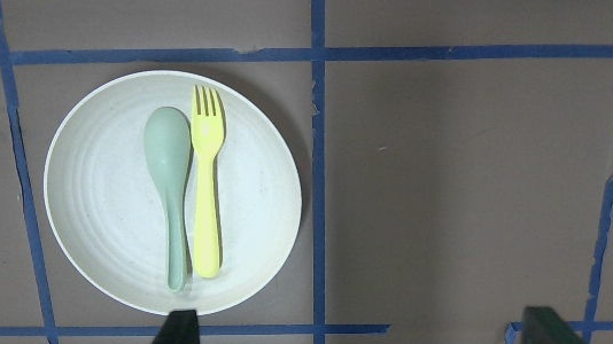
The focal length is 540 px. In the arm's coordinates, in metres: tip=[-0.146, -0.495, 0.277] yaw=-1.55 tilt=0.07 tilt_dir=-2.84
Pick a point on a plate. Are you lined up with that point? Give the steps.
Plate: at (102, 203)
Going straight down, the gripper lands at: (335, 144)
Gap right in the picture ≈ -0.191 m
Gap up in the picture ≈ -0.045 m
Picture right, in the arm's axes = (cos(yaw), sin(yaw)) = (cos(-1.55), sin(-1.55)) = (0.021, -1.000)
Picture up, in the arm's axes = (-sin(yaw), cos(yaw)) = (1.000, 0.021)
Move = gap right · picture right + gap up · picture up = -0.191 · (0.021, -1.000) + (-0.045) · (1.000, 0.021) = (-0.049, 0.190) m
New position = tip + move = (-0.146, -0.495) + (-0.049, 0.190) = (-0.195, -0.305) m
Distance to move = √((-0.049)² + 0.190²) = 0.196 m
Lined up (within 0.02 m)? 0.196 ≥ 0.02, so no
